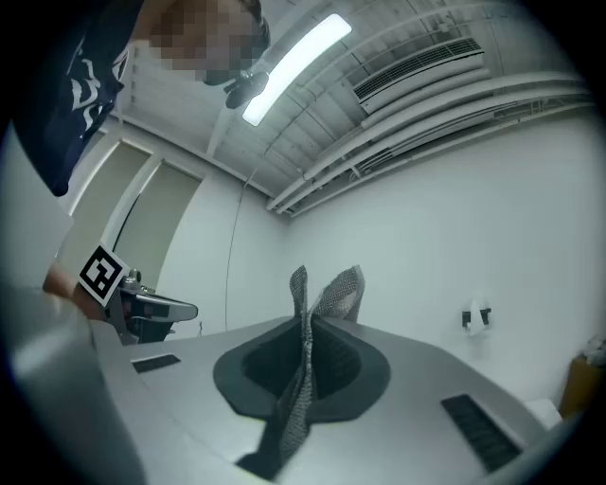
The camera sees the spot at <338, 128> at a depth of 1.45 metres.
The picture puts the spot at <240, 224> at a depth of 2.14 metres.
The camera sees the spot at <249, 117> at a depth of 1.10 metres.
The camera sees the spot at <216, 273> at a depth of 1.75 metres.
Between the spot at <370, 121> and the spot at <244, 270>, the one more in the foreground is the spot at <370, 121>.
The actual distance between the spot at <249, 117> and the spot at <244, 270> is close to 1.93 metres.
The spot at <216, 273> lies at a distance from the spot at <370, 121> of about 2.52 metres.
